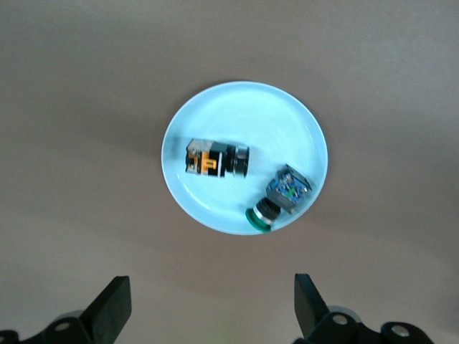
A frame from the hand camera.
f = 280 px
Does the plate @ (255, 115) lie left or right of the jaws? right
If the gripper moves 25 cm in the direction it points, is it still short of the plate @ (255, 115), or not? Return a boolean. false
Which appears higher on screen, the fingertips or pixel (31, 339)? the fingertips
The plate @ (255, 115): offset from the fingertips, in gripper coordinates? right by 3.6 cm; up by 11.5 cm; forward by 14.7 cm
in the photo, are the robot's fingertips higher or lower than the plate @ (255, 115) lower
